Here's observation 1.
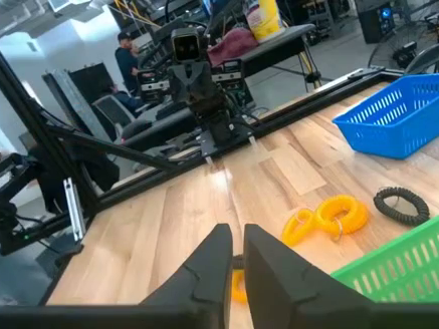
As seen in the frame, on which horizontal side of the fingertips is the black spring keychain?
right
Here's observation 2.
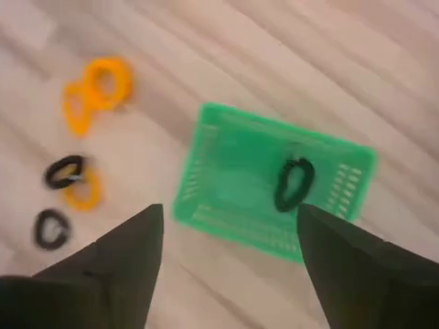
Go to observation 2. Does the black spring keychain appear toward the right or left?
right
